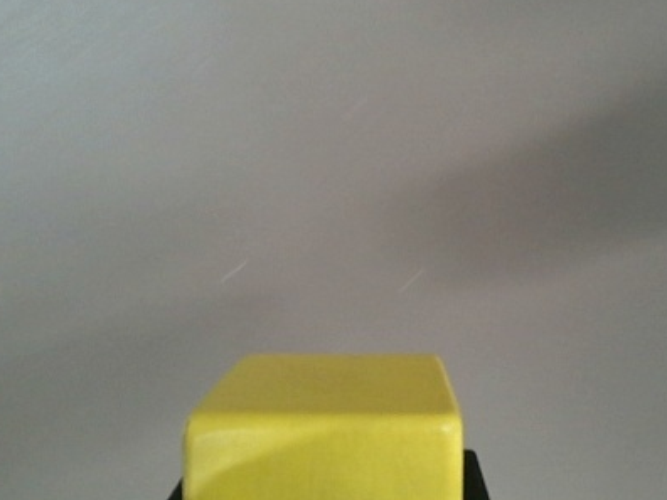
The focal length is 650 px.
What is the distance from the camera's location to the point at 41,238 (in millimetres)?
333

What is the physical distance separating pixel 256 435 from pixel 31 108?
9.60 inches

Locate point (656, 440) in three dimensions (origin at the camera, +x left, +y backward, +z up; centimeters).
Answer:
(-18.7, -36.4, -11.1)

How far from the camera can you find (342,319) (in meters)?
0.34

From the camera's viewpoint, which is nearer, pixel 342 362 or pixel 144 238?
pixel 342 362

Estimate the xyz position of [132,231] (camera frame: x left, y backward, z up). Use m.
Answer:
(0.098, -0.329, 0.009)

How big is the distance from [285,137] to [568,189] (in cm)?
13.6

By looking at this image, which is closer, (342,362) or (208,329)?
(342,362)

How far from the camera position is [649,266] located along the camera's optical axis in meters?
0.32

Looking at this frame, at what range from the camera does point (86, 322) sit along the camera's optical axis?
1.157 ft

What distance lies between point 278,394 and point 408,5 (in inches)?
7.84

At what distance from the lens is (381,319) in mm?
341

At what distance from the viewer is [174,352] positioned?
357mm

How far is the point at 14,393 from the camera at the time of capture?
37.4 centimetres

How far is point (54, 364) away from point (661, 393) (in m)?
0.34

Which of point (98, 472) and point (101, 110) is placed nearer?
point (101, 110)

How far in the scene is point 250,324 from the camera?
1.137 feet

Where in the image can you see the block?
(325, 489)
